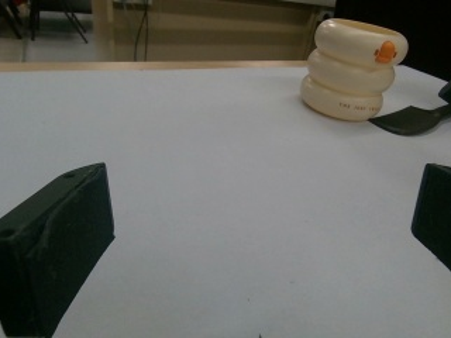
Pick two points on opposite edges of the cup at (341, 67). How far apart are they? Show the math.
Real size ≈ 10.2 cm
Opposite edges: (308, 57), (393, 83)
Apparent size = sqrt((393 - 308)^2 + (83 - 57)^2) = 89 px
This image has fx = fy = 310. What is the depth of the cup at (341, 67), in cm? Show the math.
Distance from the camera = focal length * real size / apparent size = 310 * 10.2 / 89 = 35.5 cm
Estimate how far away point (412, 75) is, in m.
0.616
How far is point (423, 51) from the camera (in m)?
1.264
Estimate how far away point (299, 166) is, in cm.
27.0
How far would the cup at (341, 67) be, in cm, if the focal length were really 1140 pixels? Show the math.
Distance from the camera = focal length * real size / apparent size = 1140 * 10.2 / 89 = 130.7 cm
